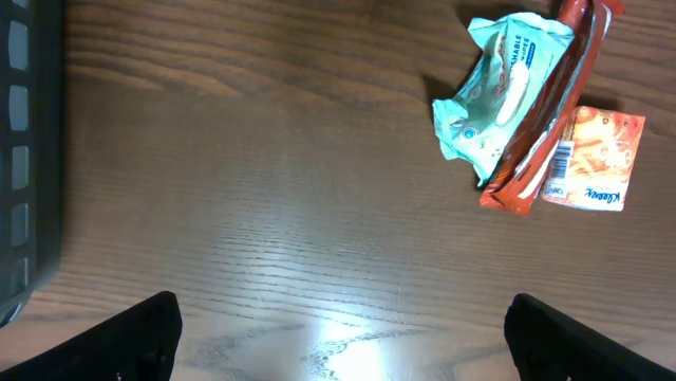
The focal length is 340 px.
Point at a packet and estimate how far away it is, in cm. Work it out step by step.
Location: (593, 162)
Edges: (580, 208), (604, 111)
Apparent span = sqrt((604 - 580)^2 + (208 - 111)^2) = 100 px
Actual span: about 7.2 cm
Depth = focal length * actual span / apparent span = 340 * 7.2 / 100 = 24.5 cm
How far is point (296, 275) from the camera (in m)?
0.28
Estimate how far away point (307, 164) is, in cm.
27.4
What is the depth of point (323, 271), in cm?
28.5
